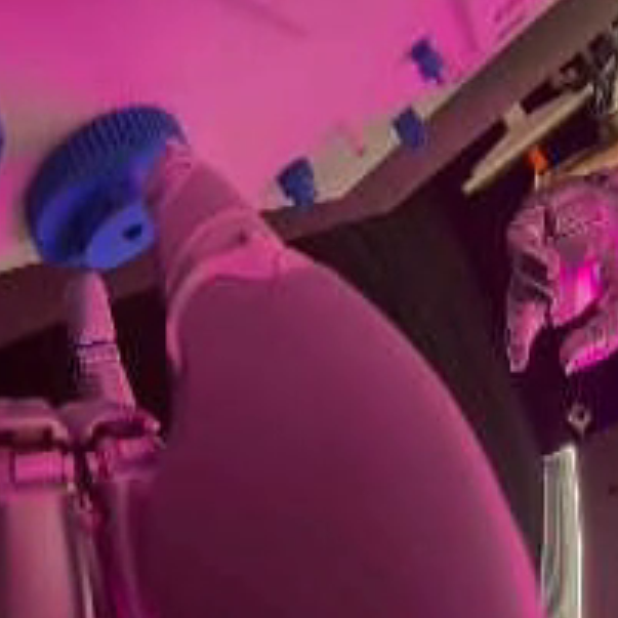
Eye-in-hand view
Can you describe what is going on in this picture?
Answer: A robot hand in the foreground has its fingers around a toothed wheel near the edge of a pale surface. A few small parts lie along that edge, and another robot hand is visible at the right. Pink light tints most of the scene.
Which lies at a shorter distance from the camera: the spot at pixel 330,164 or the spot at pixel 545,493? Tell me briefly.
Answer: The spot at pixel 330,164, I think.
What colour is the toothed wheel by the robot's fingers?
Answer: The toothed wheel is blue.
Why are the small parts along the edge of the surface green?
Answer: They're blue, not green.
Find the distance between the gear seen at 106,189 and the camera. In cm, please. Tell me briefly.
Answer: I'd estimate 10.8 cm.
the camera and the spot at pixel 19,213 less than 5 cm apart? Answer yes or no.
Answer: no
